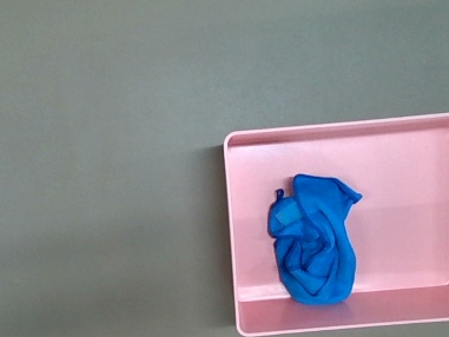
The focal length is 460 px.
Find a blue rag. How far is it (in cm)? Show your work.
Position in the image: (316, 256)
Opposite edges: (307, 302), (317, 177)
Span in pixels = sqrt((317 - 307)^2 + (302 - 177)^2) = 125 px
True span ≈ 16.6 cm
Distance = focal length * true span / span in pixels = 460 * 16.6 / 125 = 61.1 cm
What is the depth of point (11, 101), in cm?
60.1
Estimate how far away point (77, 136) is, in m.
0.61
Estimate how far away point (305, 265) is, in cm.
60.2
